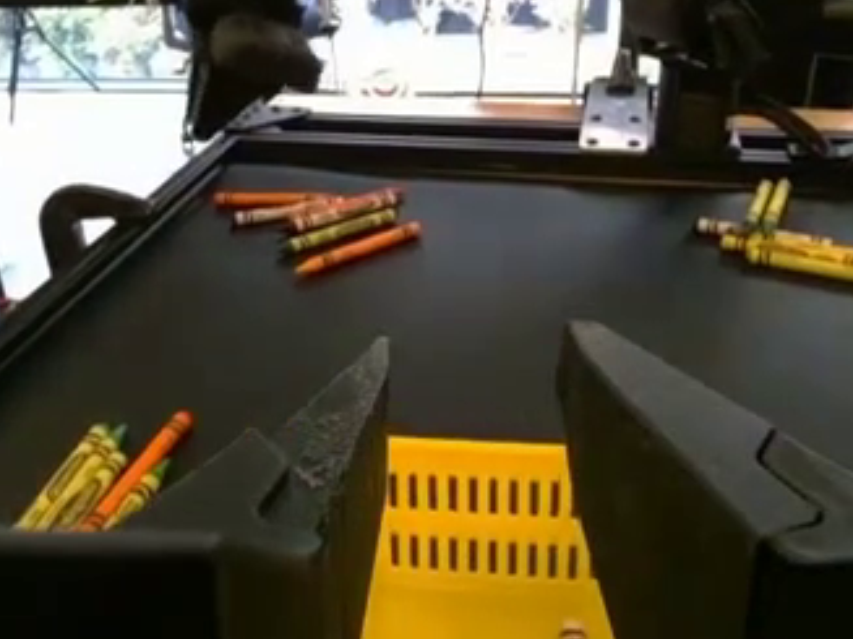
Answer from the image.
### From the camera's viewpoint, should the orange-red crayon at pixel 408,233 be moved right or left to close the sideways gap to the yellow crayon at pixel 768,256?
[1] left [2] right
2

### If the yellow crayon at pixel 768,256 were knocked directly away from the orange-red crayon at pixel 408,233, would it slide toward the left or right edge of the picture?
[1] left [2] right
2

